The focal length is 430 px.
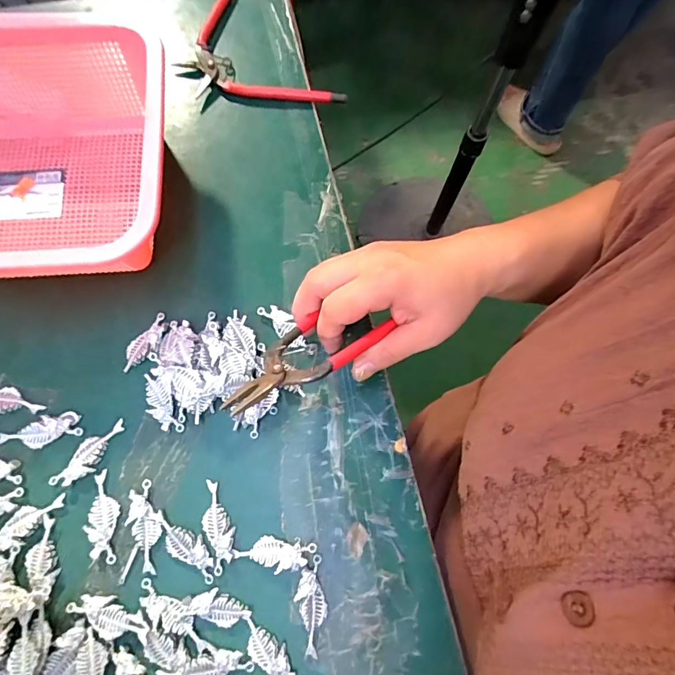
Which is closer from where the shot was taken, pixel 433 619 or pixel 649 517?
pixel 649 517

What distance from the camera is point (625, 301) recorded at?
218mm

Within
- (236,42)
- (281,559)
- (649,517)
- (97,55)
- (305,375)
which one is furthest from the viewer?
(236,42)

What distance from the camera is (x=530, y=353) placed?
0.838ft

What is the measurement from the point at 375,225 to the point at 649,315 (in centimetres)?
98.5

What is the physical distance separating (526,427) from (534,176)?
1.276 meters

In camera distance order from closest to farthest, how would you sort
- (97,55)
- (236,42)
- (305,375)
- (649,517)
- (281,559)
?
(649,517) < (305,375) < (281,559) < (97,55) < (236,42)

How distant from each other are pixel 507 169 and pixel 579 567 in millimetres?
1304

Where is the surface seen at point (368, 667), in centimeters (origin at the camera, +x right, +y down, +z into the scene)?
(1.9, 20.5, 26.2)

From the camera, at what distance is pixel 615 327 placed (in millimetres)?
213

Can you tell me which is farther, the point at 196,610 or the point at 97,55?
the point at 97,55

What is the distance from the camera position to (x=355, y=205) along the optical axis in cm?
116.9

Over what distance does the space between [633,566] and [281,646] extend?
20.3 centimetres

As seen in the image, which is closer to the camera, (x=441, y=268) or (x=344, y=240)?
(x=441, y=268)

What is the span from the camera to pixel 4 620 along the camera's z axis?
25.0 centimetres

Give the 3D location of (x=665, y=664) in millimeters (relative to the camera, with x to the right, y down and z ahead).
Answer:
(117, 117, 153)

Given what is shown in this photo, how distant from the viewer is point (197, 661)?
10.02 inches

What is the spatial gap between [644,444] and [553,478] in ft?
0.147

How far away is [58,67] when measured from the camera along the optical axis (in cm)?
33.0

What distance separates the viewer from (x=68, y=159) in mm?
355

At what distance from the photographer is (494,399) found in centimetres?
25.9

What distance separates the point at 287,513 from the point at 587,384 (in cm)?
19.8

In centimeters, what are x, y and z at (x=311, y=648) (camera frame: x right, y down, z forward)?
(-1.6, 19.4, 26.3)
